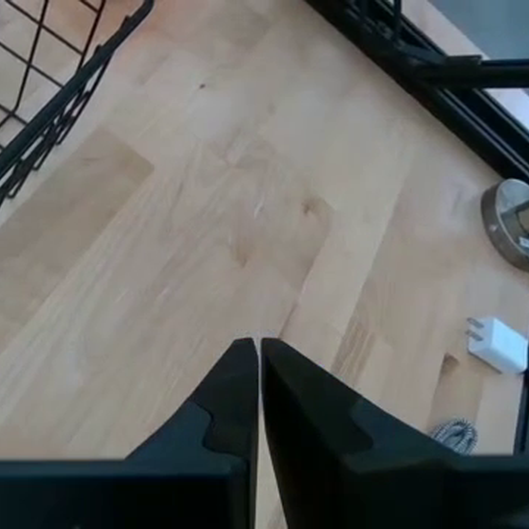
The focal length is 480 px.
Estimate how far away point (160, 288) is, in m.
0.312
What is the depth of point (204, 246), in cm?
33.7
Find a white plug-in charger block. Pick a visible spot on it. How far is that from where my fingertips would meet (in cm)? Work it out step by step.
Where the fingertips would meet: at (255, 353), depth: about 11.0 cm
White plug-in charger block: at (495, 343), depth: about 39.8 cm
Ahead = object depth - fingertip depth = 39.8 - 11.0 = 28.8 cm
Right of the fingertips: about 23.0 cm
Down from the fingertips: about 4.3 cm
Distance = sqrt(ahead^2 + right^2 + down^2) = sqrt(28.8^2 + 23.0^2 + 4.3^2) = 37.1 cm
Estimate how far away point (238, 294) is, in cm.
33.5
